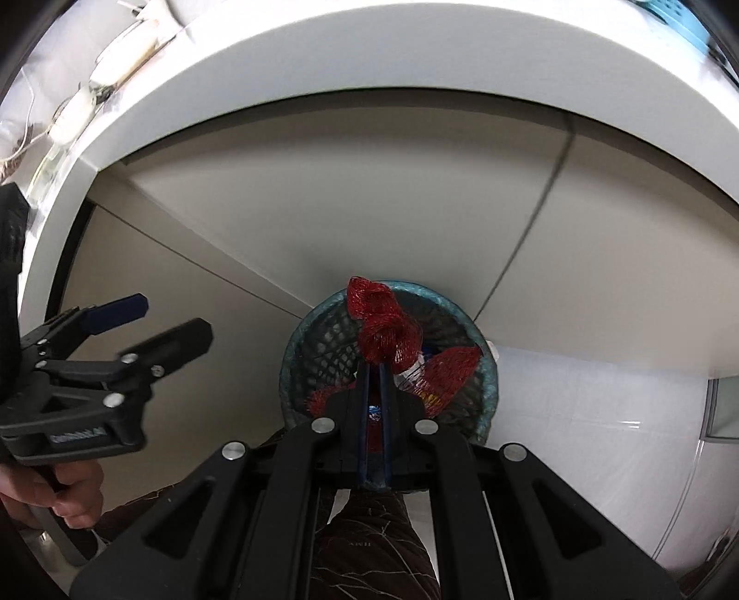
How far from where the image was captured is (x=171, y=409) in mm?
363

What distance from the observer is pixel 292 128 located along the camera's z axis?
14.2cm

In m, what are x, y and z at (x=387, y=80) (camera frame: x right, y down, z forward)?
(0.004, -0.084, 0.084)

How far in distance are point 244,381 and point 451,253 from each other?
0.522 meters

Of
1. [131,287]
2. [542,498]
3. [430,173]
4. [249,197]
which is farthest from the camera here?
[131,287]

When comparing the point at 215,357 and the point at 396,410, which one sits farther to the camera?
the point at 215,357

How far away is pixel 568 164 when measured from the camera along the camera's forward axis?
0.112 meters

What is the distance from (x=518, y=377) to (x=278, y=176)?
801 millimetres

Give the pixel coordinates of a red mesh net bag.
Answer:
(385,330)

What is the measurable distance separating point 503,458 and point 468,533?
2.7cm

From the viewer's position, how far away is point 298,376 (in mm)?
381

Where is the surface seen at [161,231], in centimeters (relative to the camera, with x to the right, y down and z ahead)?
(-30.3, -9.9, 31.1)

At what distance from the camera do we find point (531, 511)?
1.72 inches

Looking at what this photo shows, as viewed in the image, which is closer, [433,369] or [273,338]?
[433,369]

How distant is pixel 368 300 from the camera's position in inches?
5.37

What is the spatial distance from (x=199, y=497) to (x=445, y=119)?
0.565 ft

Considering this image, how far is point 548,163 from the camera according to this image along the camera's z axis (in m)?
0.119

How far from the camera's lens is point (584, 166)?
0.354ft
